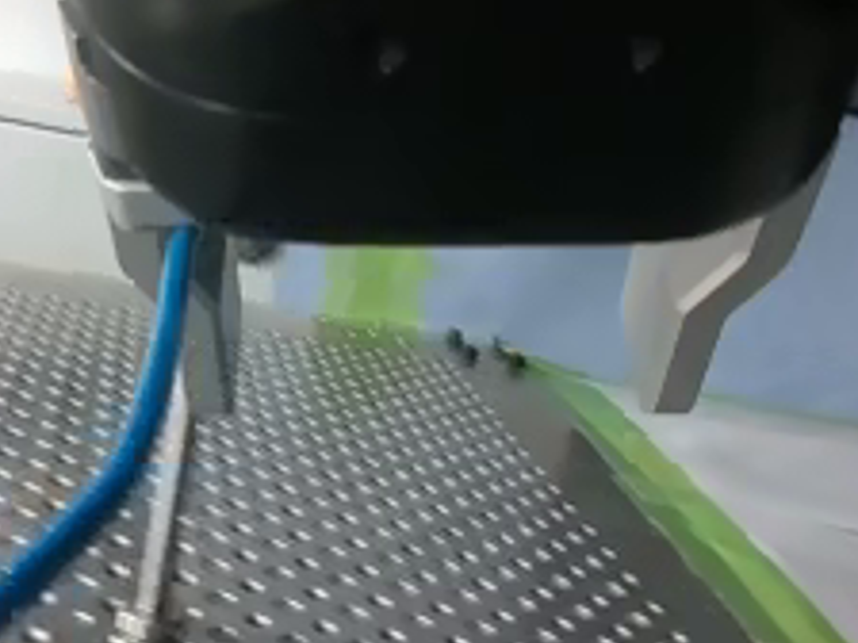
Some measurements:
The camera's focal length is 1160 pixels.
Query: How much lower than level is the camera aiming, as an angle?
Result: 12 deg.
